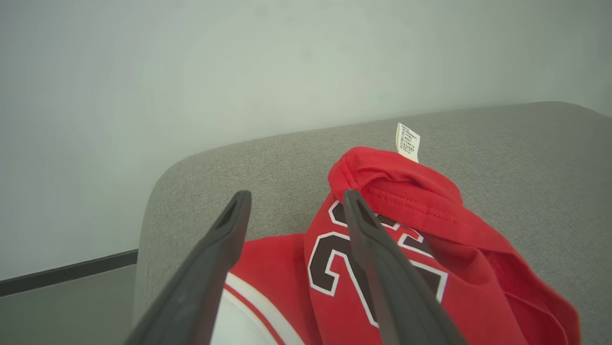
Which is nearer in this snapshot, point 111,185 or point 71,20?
point 71,20

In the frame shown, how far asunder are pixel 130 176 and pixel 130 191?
0.125 feet

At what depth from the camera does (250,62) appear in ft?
1.11

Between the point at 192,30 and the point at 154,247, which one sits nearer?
the point at 154,247

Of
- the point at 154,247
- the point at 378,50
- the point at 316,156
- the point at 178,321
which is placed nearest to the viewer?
the point at 178,321

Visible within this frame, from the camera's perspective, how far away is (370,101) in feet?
1.48

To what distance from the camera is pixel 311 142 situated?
12.01 inches

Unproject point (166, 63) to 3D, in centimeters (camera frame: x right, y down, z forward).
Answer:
(-18.8, -17.1, 30.5)

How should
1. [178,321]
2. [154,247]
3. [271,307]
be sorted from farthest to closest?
[154,247] → [271,307] → [178,321]

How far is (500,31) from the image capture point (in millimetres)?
425

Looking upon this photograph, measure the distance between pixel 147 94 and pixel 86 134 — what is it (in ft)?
0.38

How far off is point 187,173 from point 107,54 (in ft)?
0.61

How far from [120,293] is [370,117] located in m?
0.64

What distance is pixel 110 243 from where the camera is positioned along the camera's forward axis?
1.667ft

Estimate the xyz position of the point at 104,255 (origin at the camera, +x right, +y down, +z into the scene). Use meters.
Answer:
(-0.470, 0.148, 0.527)

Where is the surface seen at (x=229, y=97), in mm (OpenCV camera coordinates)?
(-121, -148, 366)

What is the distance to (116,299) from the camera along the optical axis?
1.552ft

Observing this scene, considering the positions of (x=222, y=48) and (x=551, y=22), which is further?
(x=551, y=22)

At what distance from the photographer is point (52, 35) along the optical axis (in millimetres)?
245

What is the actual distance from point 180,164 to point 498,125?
19.59 inches

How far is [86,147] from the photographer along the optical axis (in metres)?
0.35

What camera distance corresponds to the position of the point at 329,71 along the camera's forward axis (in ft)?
1.26

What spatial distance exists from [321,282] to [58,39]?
1.288ft
